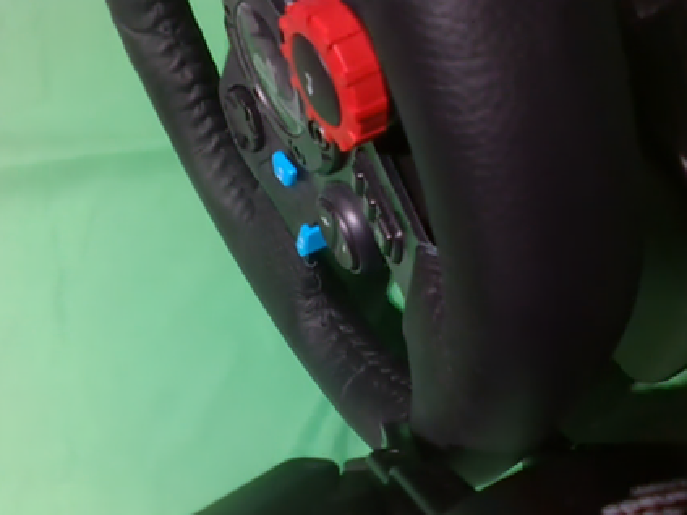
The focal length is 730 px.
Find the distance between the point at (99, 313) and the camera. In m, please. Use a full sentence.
Relative to the camera, the point at (99, 313) sits at a depth of 0.416 meters.
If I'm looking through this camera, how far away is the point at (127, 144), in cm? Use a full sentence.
The point at (127, 144) lies at roughly 41.8 centimeters from the camera.
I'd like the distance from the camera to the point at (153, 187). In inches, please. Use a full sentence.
The camera is separated from the point at (153, 187) by 16.2 inches.
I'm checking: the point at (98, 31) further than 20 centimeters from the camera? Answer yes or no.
yes
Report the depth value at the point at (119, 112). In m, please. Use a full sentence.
The depth of the point at (119, 112) is 0.423 meters.
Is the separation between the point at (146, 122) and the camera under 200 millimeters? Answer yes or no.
no
